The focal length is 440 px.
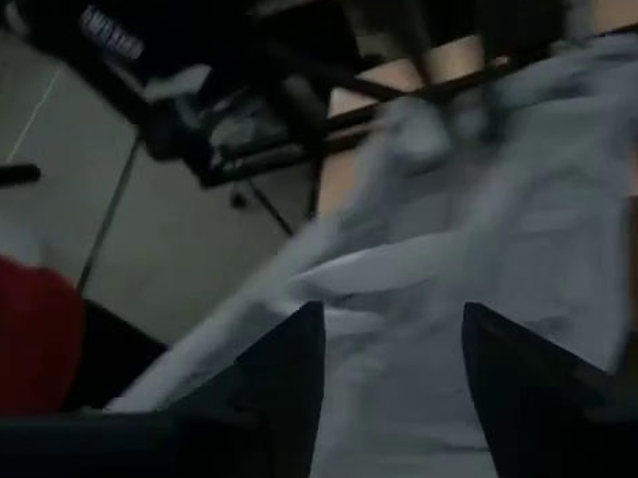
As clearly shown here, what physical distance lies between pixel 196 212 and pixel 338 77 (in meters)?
1.559

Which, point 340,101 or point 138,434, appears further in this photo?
point 340,101

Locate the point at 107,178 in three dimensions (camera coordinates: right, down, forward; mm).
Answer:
(-1229, -354, 2658)

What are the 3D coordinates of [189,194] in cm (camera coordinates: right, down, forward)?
(-61.6, -21.2, 216.4)

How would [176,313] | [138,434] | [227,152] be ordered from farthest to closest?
[176,313]
[227,152]
[138,434]

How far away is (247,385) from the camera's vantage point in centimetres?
6.5

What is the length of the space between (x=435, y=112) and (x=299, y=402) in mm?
149

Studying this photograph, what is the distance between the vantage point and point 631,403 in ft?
0.181

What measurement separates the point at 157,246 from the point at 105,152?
1076 millimetres

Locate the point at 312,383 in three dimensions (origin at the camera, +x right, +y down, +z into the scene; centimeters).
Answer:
(-0.1, 2.8, 8.8)

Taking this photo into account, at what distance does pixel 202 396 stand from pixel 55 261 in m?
2.855

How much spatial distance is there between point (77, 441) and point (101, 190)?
2.881 m

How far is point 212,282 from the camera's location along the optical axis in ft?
5.921

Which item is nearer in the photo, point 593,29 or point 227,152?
point 593,29

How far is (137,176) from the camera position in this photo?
2.495 m

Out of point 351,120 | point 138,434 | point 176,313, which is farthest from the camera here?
point 176,313

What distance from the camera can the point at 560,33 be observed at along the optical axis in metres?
0.527

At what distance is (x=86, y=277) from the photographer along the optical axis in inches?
90.21

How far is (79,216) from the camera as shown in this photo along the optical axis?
2623 millimetres

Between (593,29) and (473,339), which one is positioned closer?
(473,339)

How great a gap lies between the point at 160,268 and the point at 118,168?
0.944m

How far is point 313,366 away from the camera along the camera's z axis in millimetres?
88

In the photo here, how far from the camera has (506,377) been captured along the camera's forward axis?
0.249ft
